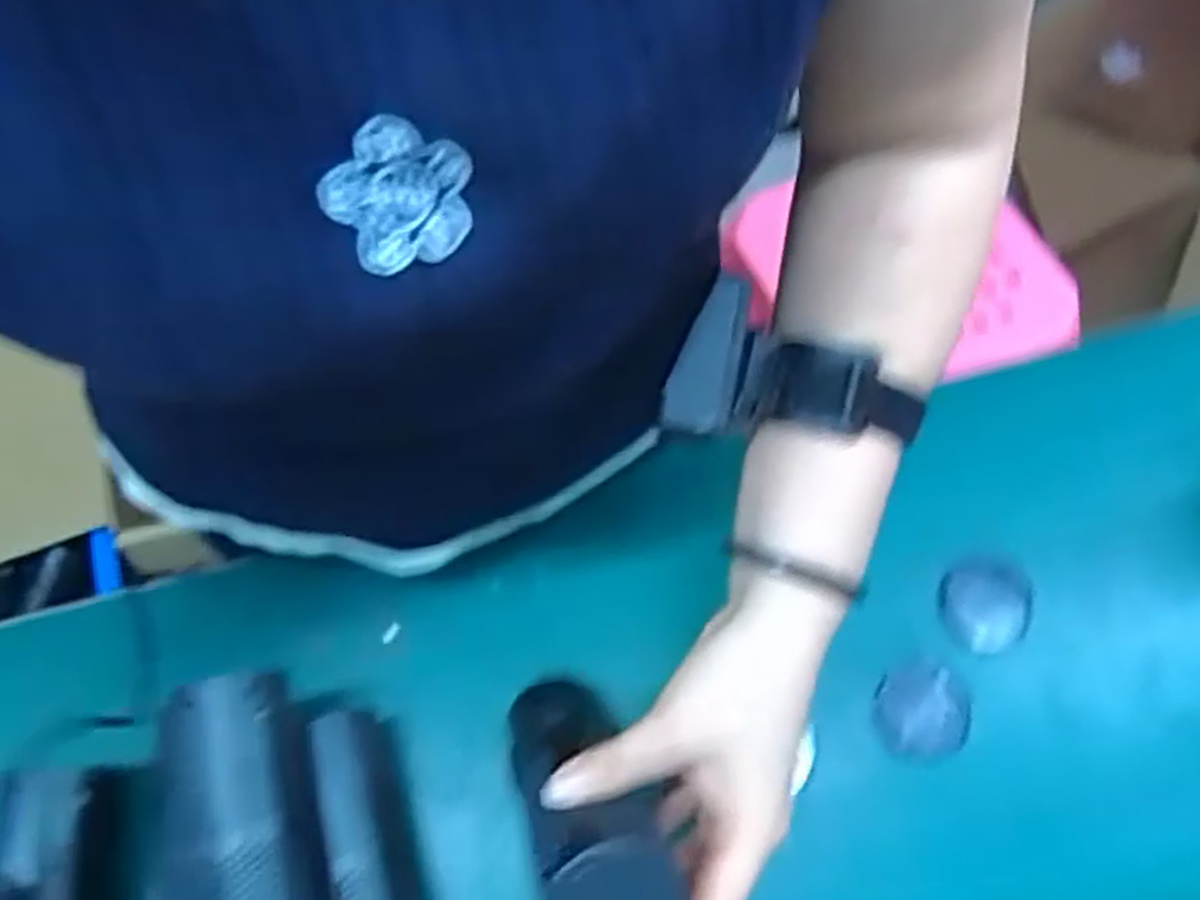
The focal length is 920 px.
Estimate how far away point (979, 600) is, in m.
0.53
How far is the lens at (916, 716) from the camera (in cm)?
50.3
